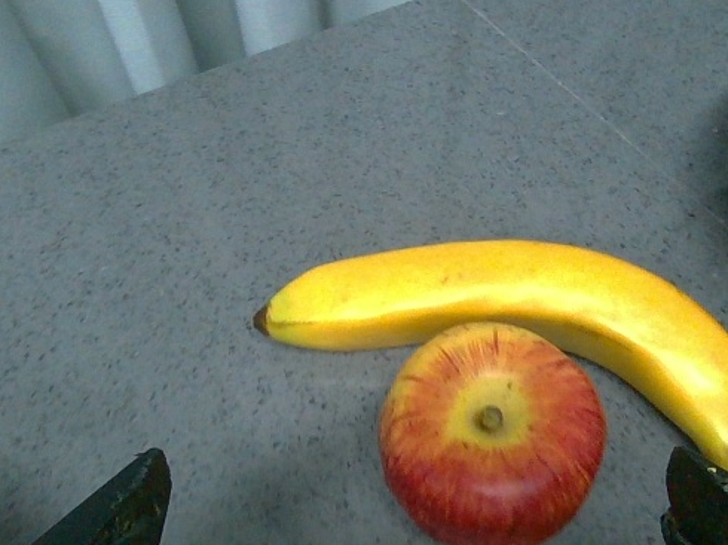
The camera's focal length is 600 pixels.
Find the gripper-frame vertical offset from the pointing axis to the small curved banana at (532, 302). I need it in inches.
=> 1.2 down
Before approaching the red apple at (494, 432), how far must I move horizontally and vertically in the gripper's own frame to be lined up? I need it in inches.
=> 1.2 right, 1.4 down
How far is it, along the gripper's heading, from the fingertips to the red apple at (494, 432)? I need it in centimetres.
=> 5.0
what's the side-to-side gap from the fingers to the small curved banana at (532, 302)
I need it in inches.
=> 2.3 right
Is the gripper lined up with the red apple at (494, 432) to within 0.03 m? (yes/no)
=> no
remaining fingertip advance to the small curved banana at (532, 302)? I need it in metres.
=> 0.117
